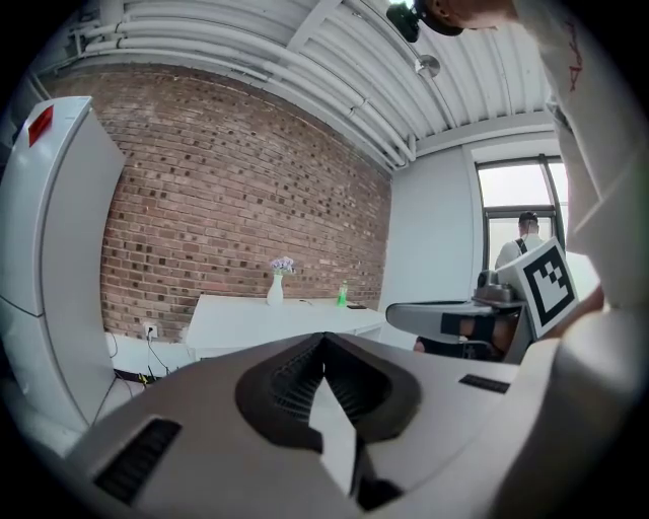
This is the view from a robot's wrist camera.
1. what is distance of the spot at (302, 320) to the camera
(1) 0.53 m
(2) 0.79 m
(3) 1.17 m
2
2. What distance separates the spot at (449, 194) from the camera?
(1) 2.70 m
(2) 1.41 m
2
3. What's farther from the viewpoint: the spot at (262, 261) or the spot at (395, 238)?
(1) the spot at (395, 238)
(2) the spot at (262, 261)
1
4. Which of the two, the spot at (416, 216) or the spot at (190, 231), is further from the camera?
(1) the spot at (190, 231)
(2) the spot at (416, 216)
2
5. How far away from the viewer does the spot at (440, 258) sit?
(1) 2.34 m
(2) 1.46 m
2
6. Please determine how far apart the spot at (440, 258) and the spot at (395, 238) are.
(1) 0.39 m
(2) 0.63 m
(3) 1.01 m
2
